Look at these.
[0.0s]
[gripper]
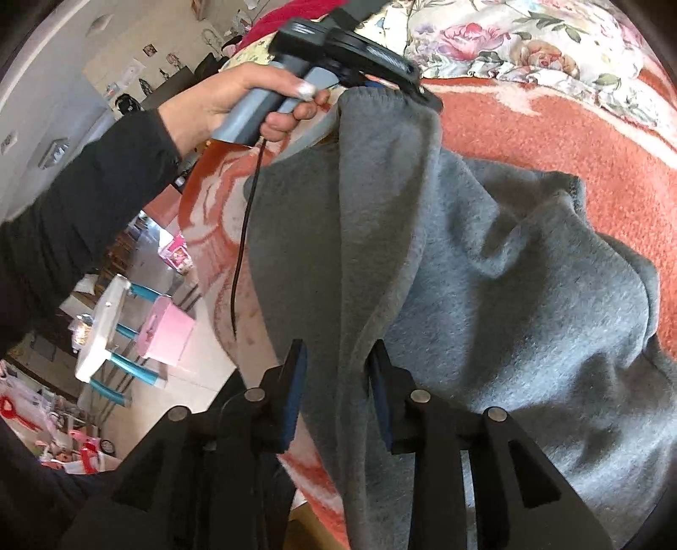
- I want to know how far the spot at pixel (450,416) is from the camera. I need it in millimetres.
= 65
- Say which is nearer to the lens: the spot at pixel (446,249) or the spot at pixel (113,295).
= spot at pixel (446,249)
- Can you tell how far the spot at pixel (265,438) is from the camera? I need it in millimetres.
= 64
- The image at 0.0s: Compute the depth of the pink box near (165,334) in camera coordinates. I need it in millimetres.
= 1162
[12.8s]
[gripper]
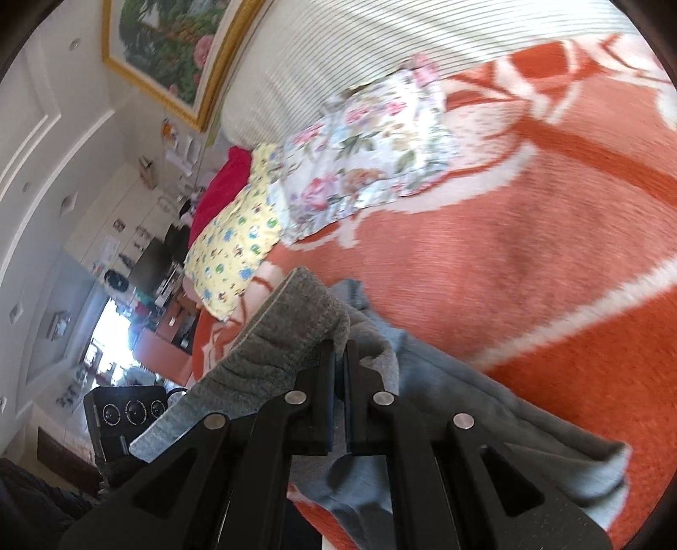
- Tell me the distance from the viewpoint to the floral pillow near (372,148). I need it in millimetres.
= 386
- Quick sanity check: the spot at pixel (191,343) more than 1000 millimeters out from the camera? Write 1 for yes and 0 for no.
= 1
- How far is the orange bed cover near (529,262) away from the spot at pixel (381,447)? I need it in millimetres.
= 198
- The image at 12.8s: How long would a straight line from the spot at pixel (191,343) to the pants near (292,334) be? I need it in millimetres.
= 2499
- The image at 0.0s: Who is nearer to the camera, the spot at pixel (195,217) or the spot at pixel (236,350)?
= spot at pixel (236,350)
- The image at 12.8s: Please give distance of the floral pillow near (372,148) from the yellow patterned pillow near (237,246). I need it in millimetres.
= 407
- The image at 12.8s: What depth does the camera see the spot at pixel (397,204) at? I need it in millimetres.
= 366
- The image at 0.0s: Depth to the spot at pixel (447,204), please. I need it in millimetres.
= 141
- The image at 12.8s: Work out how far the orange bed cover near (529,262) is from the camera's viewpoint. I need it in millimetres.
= 177
